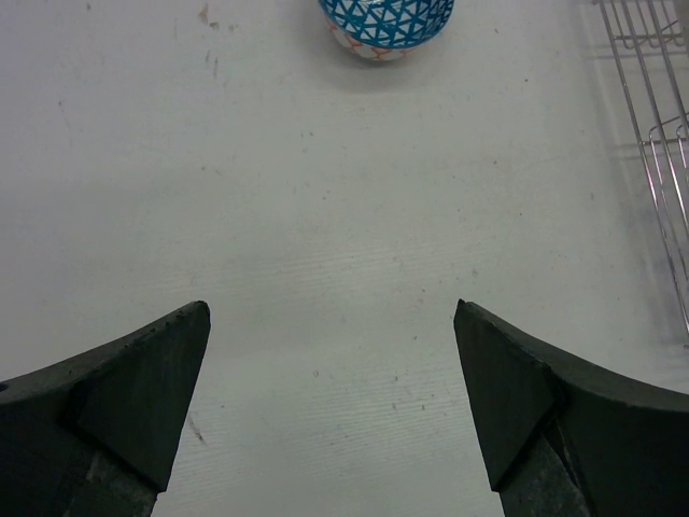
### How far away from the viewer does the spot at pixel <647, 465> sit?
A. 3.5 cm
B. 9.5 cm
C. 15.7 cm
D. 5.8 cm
D

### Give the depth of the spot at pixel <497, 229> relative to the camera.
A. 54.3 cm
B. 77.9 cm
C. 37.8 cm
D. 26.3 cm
C

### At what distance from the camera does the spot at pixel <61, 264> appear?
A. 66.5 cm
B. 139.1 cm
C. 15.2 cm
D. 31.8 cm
D

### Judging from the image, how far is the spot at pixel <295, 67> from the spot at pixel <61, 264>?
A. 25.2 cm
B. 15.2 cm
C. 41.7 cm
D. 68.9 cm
A

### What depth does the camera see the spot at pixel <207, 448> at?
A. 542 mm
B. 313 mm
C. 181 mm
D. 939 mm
B

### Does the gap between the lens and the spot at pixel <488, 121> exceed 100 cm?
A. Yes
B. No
B

